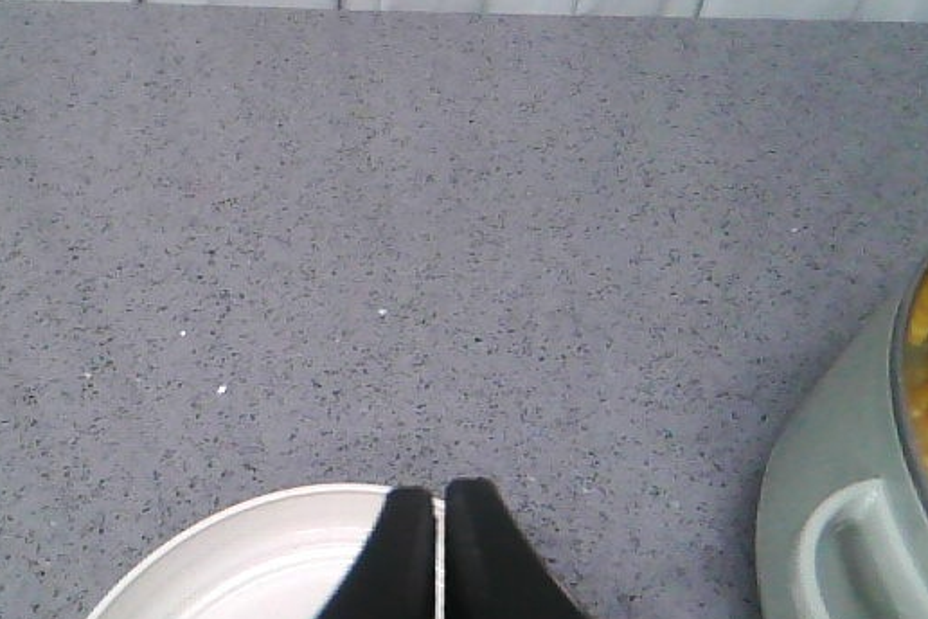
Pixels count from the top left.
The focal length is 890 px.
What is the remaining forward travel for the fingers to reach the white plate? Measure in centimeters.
16.6
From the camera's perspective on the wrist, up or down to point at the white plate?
down
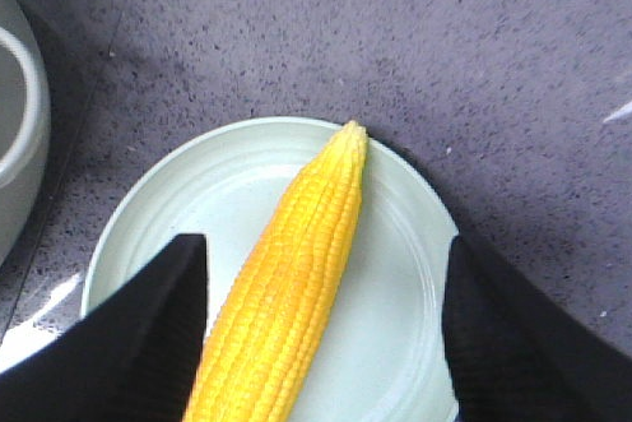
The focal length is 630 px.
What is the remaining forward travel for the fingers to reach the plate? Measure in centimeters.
15.5
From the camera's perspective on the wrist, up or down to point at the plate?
down
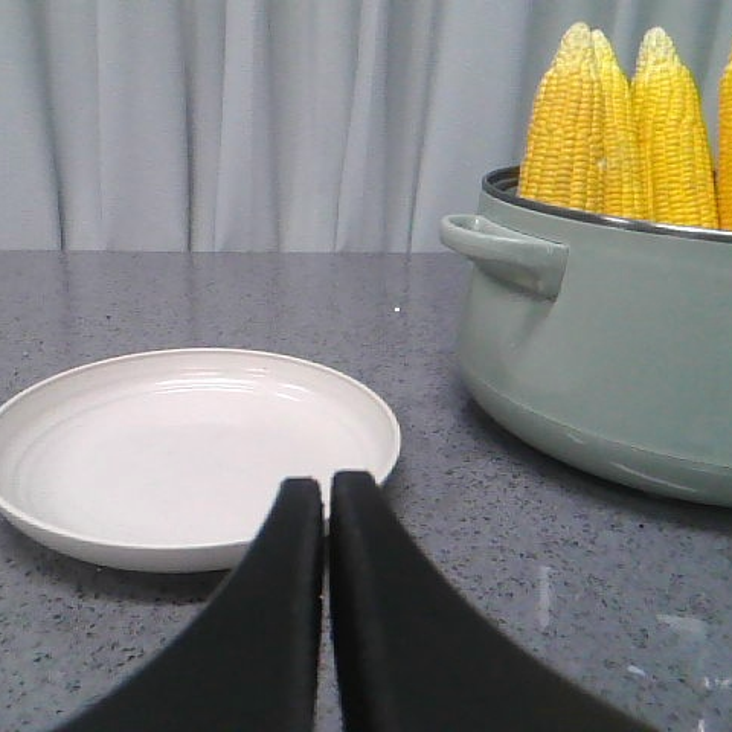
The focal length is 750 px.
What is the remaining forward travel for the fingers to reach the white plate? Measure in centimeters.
22.4
